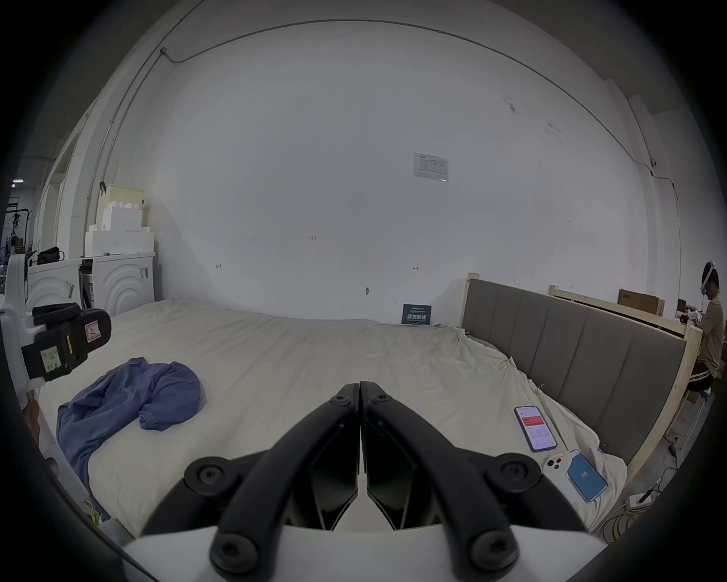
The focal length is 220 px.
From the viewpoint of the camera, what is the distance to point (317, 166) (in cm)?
111.8

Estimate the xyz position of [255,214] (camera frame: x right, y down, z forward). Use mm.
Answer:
(-663, -473, 1157)

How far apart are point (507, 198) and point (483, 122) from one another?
59.3 cm

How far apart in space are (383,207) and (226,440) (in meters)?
1.22

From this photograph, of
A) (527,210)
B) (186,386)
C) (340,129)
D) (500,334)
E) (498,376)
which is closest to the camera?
(186,386)

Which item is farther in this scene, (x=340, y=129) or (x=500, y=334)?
(x=340, y=129)

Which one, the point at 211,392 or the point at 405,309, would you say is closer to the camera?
the point at 211,392

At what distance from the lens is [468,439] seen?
366 mm

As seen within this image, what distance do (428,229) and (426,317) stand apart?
1.733 ft

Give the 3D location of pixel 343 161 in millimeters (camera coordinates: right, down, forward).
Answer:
(-121, -763, 1116)

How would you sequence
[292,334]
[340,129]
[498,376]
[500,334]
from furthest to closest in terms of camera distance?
[340,129], [292,334], [500,334], [498,376]

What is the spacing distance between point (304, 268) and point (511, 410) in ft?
3.82

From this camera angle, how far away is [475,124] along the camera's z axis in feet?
3.48

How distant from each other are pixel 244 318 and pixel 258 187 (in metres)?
0.79

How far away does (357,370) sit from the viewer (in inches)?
26.19

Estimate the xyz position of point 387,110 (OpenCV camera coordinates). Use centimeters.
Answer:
(15.1, -115.5, 105.2)

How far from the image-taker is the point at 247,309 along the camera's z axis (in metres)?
1.24

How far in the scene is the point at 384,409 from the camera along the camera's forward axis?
0.08 m

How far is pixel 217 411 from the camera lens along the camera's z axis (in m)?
0.38

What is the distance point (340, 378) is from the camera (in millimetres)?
608

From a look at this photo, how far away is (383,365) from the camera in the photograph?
2.307 feet

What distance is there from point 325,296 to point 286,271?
278mm

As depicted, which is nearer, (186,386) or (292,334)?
(186,386)
